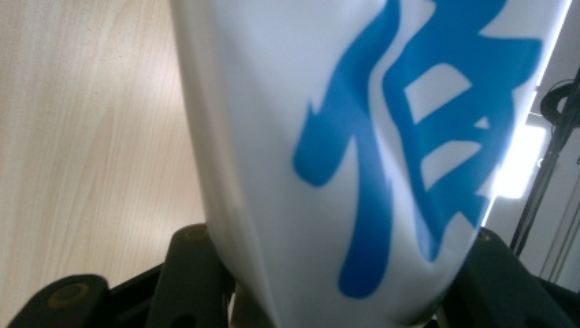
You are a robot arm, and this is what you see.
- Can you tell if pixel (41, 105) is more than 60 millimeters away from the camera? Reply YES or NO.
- YES
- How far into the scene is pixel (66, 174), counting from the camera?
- I'd estimate 168 millimeters.
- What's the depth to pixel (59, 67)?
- Close to 145 millimeters.
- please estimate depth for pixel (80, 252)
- Roughly 200 millimeters from the viewpoint.
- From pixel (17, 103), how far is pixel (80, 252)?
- Roughly 115 millimeters.
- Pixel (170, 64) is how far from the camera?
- Looks like 252 millimeters.
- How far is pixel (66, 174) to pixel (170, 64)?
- I get 126 millimeters.
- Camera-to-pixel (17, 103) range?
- That's 129 millimeters.
